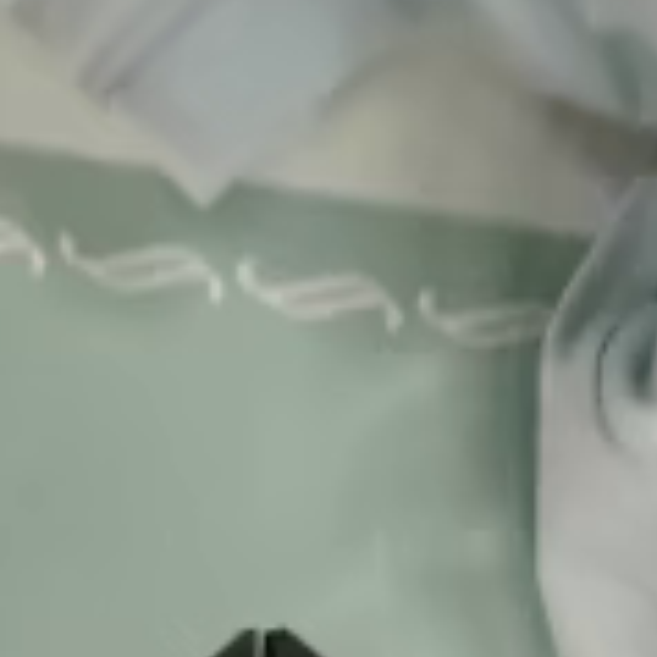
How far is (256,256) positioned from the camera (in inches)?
10.63

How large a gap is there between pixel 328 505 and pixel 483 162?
8.1 cm

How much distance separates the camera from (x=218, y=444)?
27.7 centimetres

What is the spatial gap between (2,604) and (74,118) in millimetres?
112

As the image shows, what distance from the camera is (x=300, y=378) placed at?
274mm

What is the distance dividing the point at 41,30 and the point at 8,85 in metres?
0.013

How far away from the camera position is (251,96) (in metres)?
0.257

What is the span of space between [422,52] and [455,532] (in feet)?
0.343

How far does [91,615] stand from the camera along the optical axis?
0.286m

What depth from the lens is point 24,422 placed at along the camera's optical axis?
0.276 metres

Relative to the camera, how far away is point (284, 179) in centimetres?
26.6

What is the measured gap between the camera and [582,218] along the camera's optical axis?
269 millimetres

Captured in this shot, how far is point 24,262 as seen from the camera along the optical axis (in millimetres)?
268

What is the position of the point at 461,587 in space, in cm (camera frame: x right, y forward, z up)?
(3.0, 28.7, -5.9)

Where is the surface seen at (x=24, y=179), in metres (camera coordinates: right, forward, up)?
(-0.064, 0.265, 0.031)

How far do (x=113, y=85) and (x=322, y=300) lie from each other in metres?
0.062

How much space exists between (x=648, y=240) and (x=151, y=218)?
0.330 feet

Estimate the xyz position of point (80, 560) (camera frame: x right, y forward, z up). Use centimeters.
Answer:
(-5.7, 28.3, -5.3)
